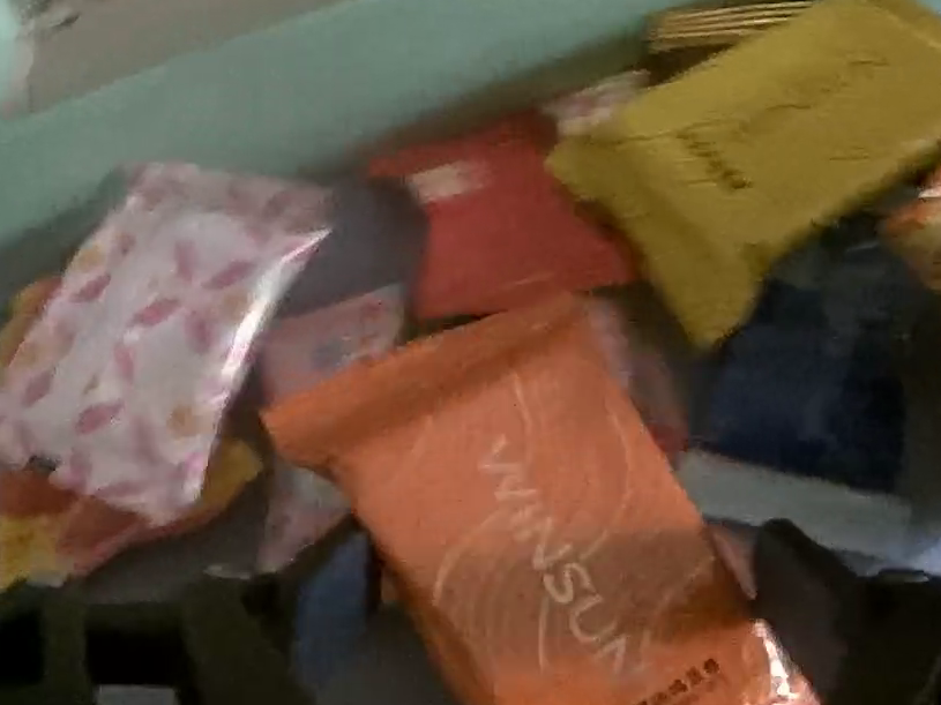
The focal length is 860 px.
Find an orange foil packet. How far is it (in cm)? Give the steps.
Location: (564, 582)
Edges: (427, 645), (683, 495)
Size in the image = √((683 − 427)² + (645 − 495)²) = 297 px
True size ≈ 5.0 cm
Distance from the camera = focal length × true size / size in the image = 860 × 5.0 / 297 = 14.5 cm
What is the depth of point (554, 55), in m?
0.229
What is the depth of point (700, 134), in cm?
19.8
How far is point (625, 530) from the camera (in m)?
0.139
